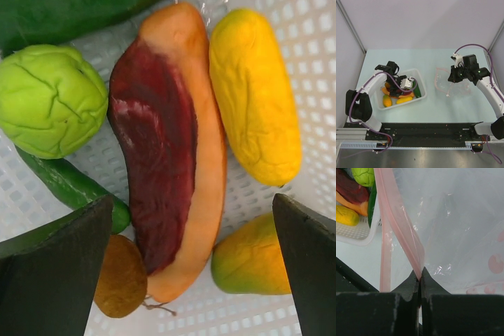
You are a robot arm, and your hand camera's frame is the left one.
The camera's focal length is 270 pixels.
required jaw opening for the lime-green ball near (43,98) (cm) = 6
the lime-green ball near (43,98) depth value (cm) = 15
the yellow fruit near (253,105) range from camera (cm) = 16
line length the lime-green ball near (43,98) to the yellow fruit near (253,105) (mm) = 117
